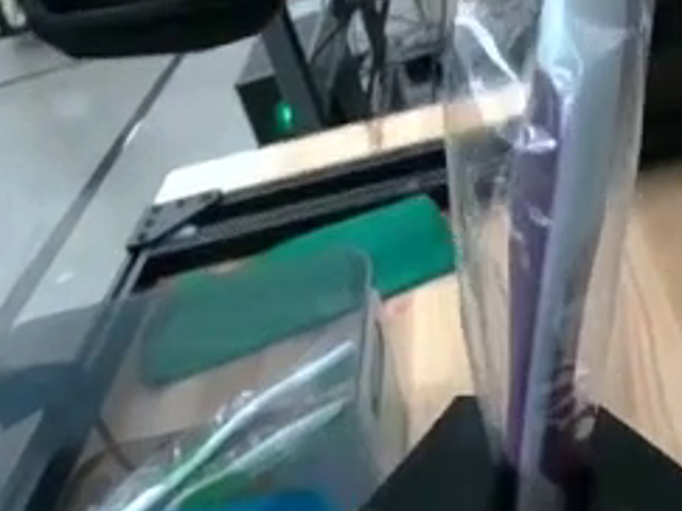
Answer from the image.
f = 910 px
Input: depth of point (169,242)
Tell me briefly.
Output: It's roughly 0.664 m from the lens.
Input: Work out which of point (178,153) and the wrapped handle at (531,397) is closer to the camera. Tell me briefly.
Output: The wrapped handle at (531,397) is the nearer one.
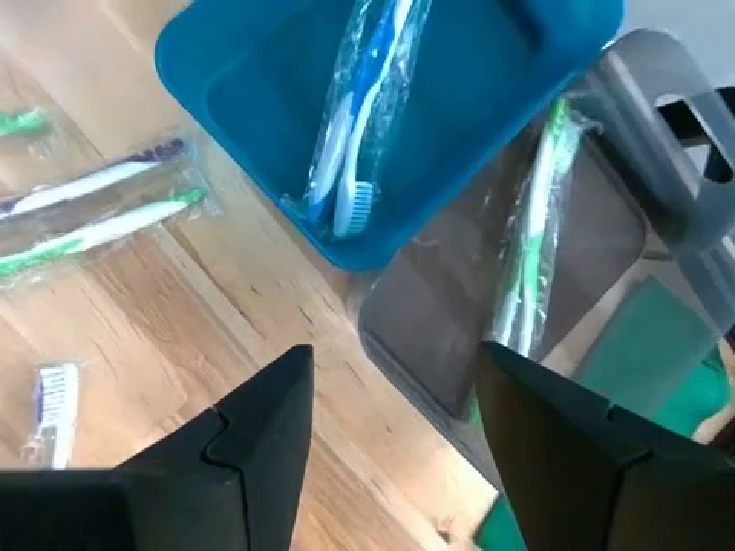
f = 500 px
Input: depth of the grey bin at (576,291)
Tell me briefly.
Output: It's roughly 0.304 m from the lens.
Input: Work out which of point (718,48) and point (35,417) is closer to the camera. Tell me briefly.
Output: Point (35,417) is the nearer one.
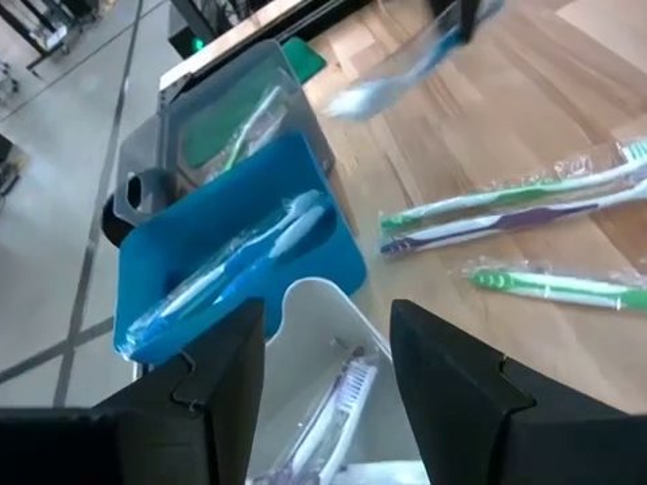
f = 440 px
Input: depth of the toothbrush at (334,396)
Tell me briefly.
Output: It's roughly 0.253 m from the lens.
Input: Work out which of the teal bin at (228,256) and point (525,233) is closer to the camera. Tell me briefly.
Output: Point (525,233) is the nearer one.
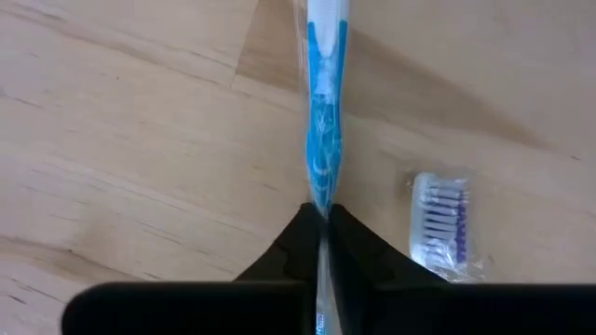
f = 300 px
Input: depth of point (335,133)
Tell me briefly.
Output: It's roughly 0.097 m from the lens.
